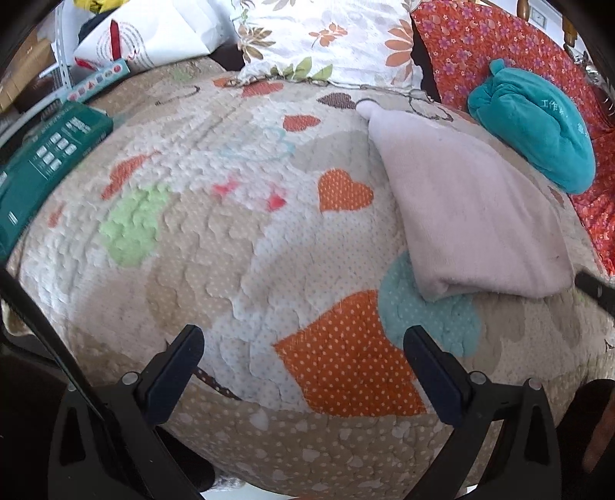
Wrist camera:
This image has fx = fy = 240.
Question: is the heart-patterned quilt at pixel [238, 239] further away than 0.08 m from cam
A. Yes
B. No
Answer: A

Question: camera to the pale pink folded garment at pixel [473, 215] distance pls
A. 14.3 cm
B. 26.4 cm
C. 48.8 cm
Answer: A

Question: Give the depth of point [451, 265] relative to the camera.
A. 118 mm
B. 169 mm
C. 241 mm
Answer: A

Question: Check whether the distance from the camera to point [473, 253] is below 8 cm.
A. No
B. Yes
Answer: A

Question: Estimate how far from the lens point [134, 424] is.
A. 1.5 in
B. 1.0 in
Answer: A

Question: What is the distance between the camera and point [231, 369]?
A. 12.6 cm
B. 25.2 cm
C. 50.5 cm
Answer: A

